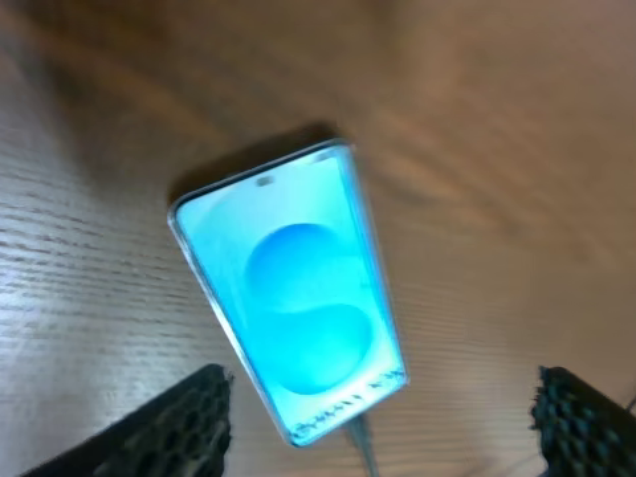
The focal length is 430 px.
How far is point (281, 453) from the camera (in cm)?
22.5
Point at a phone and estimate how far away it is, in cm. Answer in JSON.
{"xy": [270, 227], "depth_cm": 16.7}
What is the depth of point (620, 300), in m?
0.374
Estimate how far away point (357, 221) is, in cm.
18.6
